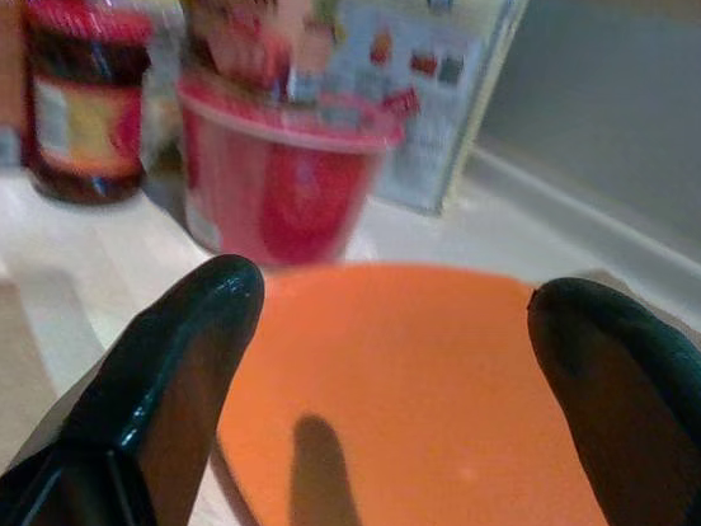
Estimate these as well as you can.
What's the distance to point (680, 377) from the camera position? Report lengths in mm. approximately 66 mm
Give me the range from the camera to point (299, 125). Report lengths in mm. approximately 257 mm
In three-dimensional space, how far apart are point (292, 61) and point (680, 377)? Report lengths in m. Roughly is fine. approximately 0.26 m
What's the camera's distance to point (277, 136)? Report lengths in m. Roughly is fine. approximately 0.24 m
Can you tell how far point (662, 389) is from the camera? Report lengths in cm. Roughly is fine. approximately 7 cm
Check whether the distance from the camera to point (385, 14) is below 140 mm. no
